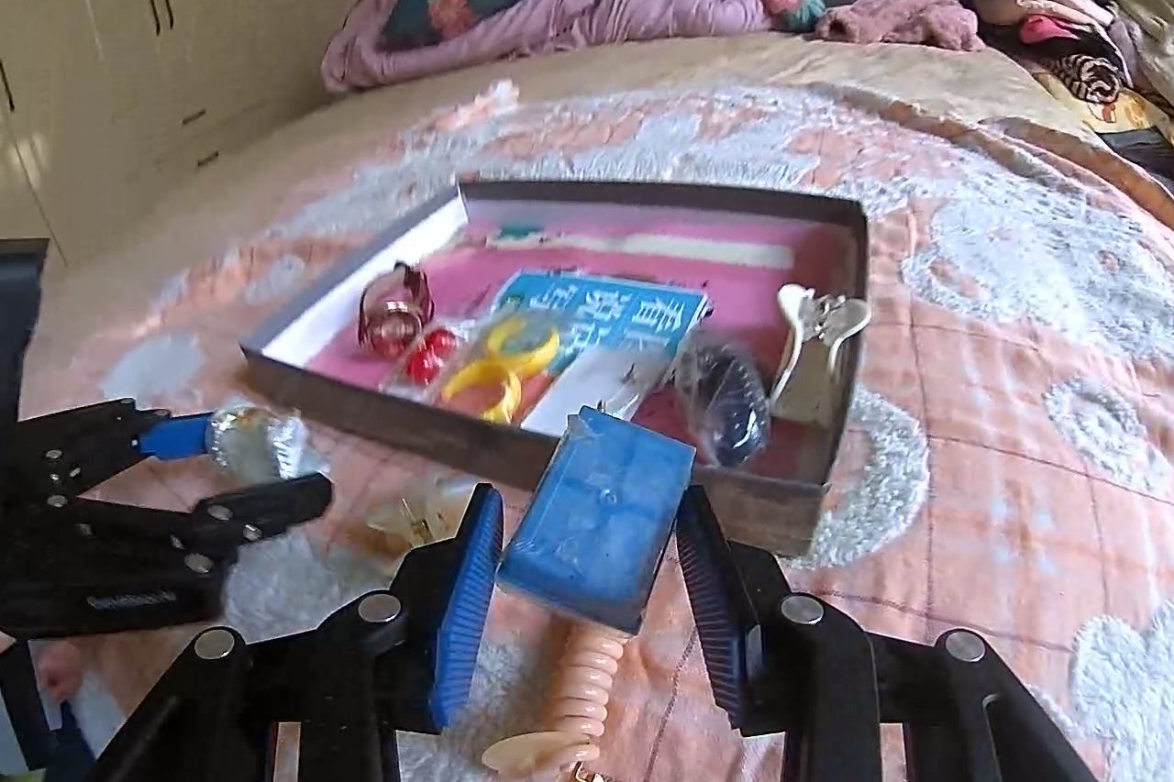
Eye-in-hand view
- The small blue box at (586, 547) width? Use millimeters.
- 28 millimeters
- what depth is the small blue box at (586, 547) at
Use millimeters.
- 107 millimeters
